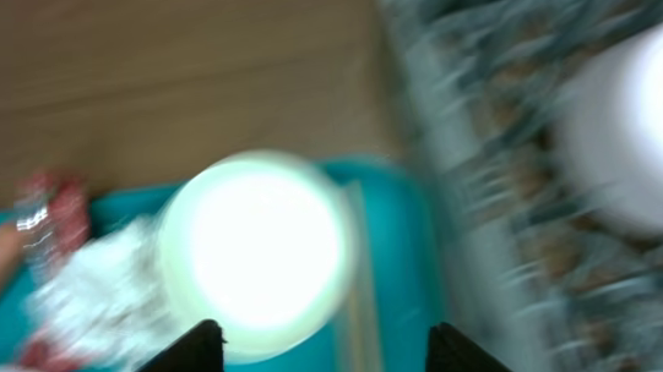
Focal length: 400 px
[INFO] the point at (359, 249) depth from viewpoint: 10.7 inches
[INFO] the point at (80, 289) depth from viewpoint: 9.2 inches
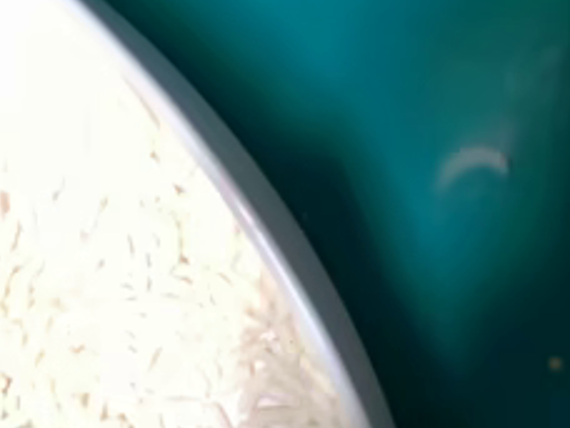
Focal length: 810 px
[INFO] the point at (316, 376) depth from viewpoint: 3.4 inches
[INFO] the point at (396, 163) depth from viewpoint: 3.3 inches
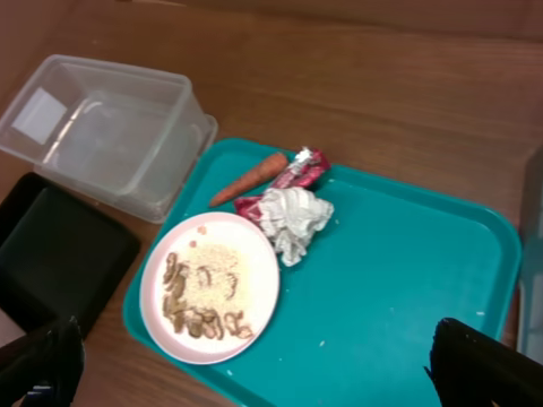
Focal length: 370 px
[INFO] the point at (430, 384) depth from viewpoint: 14.4 inches
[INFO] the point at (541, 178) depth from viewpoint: 14.9 inches
